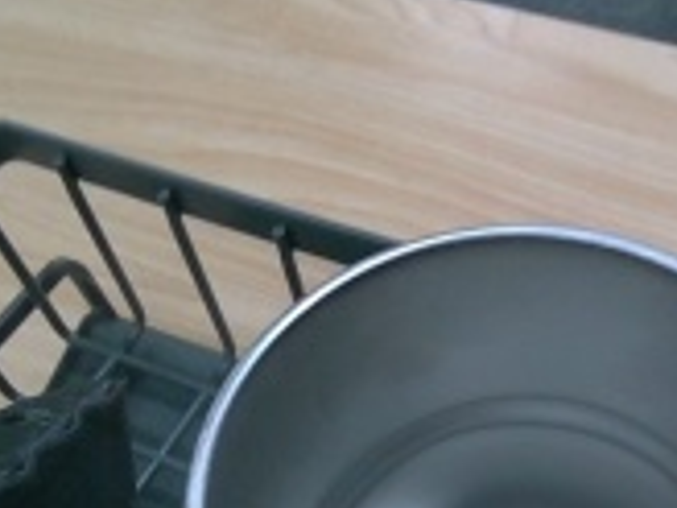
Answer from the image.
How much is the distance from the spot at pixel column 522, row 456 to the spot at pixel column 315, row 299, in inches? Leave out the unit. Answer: 2.0
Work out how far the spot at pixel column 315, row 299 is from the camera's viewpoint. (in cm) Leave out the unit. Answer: 12.4
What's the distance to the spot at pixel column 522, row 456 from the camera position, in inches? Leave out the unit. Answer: 5.8
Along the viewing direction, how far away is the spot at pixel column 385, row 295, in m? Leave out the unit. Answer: 0.130
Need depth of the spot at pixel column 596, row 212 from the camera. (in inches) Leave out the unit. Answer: 12.1
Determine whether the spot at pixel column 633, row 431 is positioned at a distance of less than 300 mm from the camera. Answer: Yes
